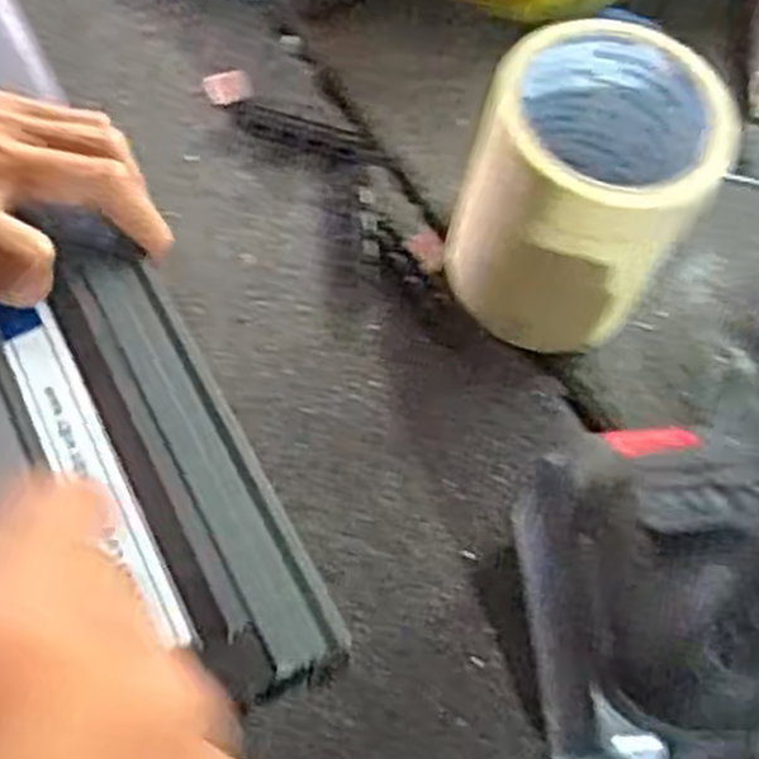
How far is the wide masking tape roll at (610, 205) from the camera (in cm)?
44.5
